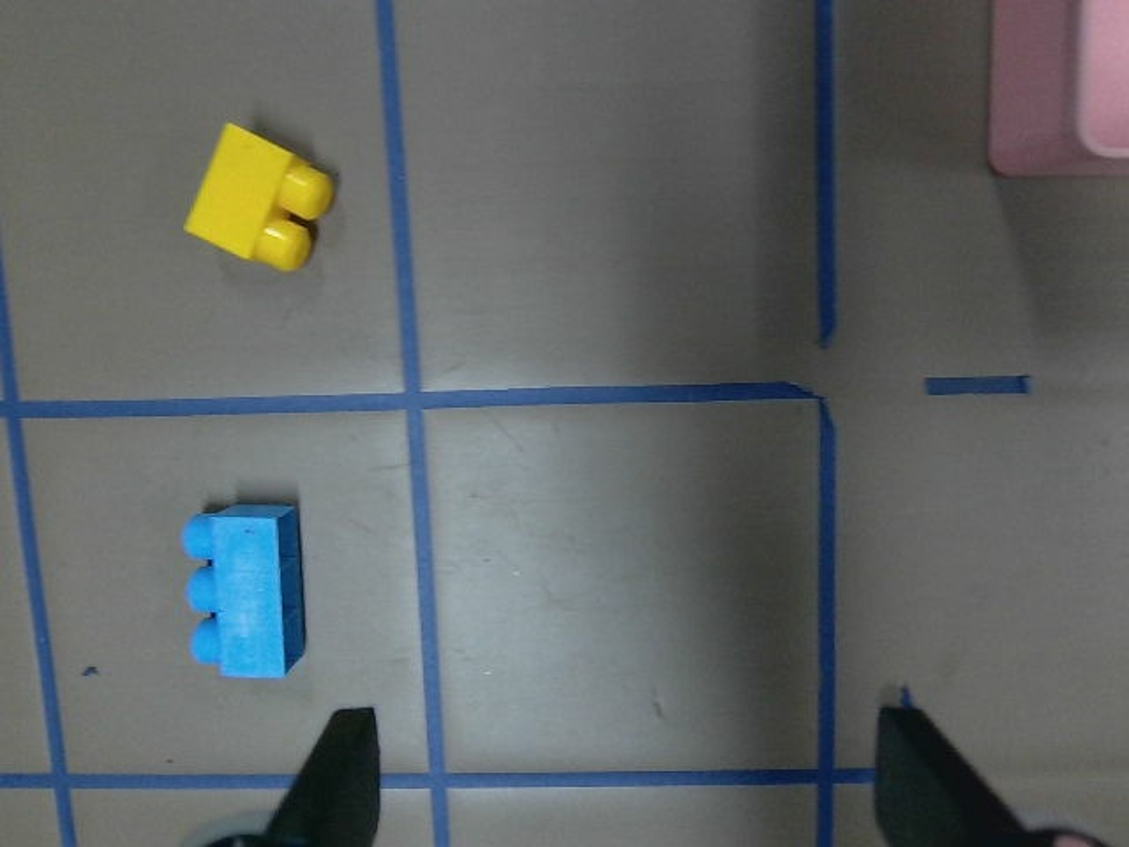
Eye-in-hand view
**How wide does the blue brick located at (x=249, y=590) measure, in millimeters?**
Looks like 62 mm.

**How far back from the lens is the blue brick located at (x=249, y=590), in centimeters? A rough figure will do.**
It's about 46 cm away.

